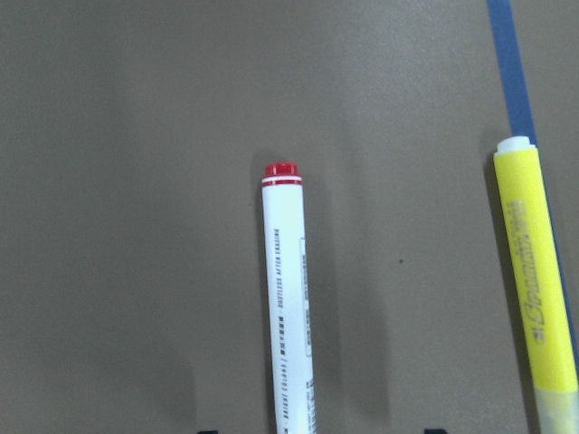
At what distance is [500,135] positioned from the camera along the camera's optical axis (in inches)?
6.91

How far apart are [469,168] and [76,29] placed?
0.175 m

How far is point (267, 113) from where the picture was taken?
0.175 metres

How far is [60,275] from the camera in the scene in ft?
0.555

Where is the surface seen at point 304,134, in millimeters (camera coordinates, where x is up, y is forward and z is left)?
(35, 174, -6)

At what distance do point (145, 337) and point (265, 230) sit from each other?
65 mm

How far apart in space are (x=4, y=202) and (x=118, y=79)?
0.225 ft

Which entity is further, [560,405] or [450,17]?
[450,17]

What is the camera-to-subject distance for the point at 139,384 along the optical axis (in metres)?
0.167

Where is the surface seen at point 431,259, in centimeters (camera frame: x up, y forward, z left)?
(-1.7, 17.2, -5.8)

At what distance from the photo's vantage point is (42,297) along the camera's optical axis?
0.552 ft

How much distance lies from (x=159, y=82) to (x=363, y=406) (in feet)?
0.513

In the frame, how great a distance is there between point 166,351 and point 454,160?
5.56 inches

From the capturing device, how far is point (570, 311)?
6.74 inches

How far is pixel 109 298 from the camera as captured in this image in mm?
169

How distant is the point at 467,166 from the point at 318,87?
70 mm

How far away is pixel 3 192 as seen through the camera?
0.171 metres

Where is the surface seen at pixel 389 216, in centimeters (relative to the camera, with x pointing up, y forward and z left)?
(0.1, 17.3, -4.1)

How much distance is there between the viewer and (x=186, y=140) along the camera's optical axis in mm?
173
